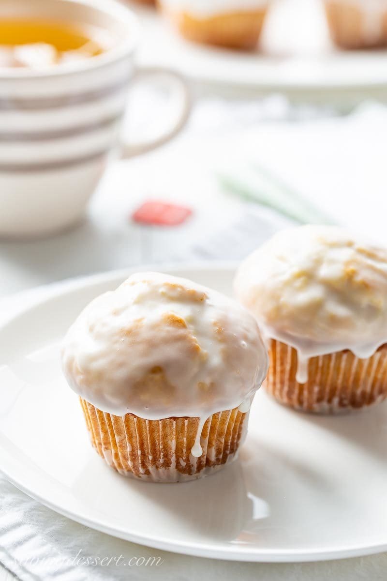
Measured across, the white teacup handle comes to 34 mm.
The glazed muffin located at [165, 375] has a width of 77 mm.
The real-world length of the drip of glaze on liner located at [197, 445] comes to approximately 15 mm.
